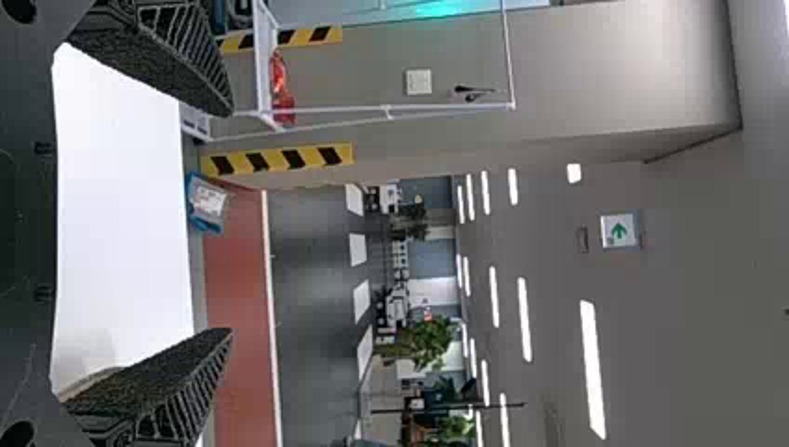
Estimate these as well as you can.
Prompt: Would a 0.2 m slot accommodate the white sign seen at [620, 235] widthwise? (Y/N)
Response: N

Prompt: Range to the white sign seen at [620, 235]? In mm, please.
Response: 2841 mm

